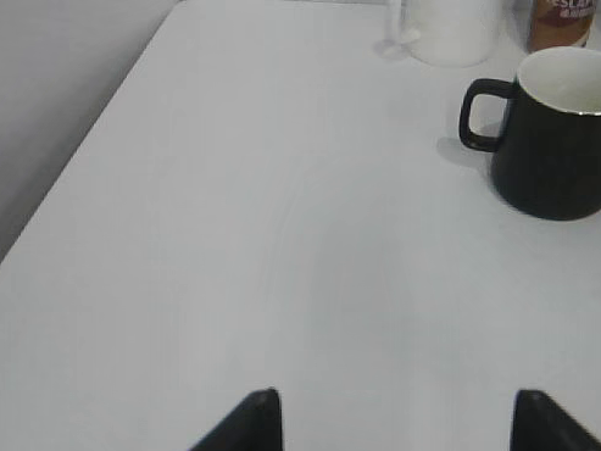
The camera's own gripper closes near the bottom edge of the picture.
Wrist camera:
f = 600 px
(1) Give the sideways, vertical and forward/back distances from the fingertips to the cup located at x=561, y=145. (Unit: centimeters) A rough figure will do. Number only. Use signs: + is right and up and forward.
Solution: [11, 1, 28]
